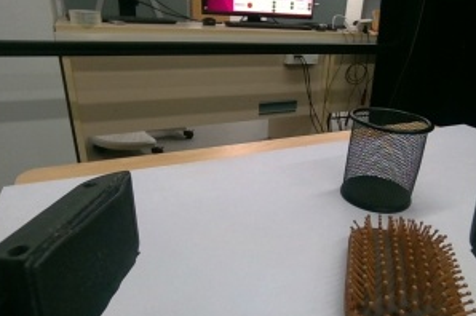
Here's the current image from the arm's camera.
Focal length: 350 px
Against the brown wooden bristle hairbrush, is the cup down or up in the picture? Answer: up
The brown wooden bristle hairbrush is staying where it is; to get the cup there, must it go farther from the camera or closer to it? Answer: closer
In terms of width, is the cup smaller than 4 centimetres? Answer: Nope
